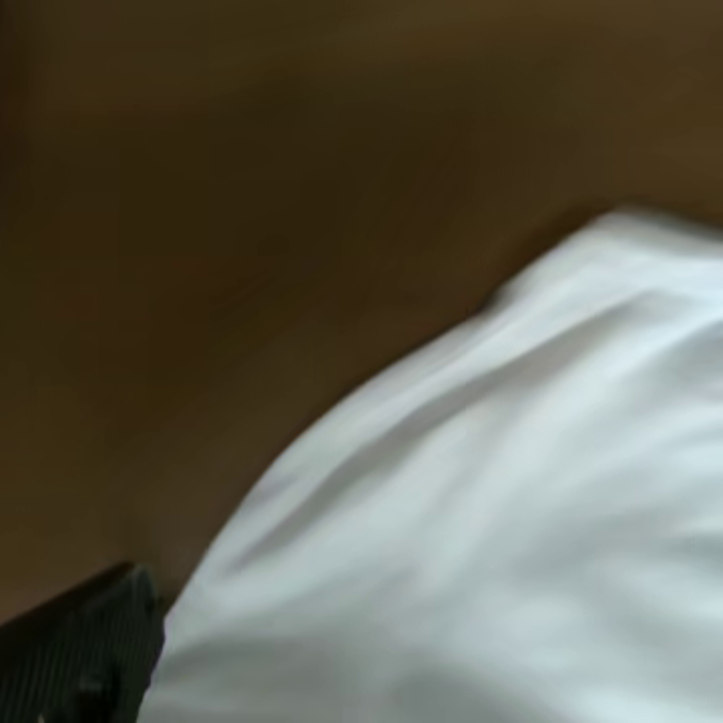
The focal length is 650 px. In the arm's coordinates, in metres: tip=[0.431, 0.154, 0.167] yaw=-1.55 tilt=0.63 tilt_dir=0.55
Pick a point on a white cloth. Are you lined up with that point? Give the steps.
White cloth: at (717, 412)
Where the gripper would land if lowered straight down: (614, 491)
Offset right in the picture ≈ 0.039 m
Offset up in the picture ≈ 0.031 m
Picture right, in the arm's axes = (cos(yaw), sin(yaw)) = (cos(-1.55), sin(-1.55)) = (0.021, -1.000)
Picture up, in the arm's axes = (-sin(yaw), cos(yaw)) = (1.000, 0.021)
Move = offset right × picture right + offset up × picture up = 0.039 × (0.021, -1.000) + 0.031 × (1.000, 0.021) = (0.032, -0.038) m
Goal = tip + move = (0.431, 0.154) + (0.032, -0.038) = (0.463, 0.116) m
Length of the move = √(0.032² + (-0.038)²) = 0.050 m
Lined up (within 0.02 m)? 0.050 ≥ 0.02, so no
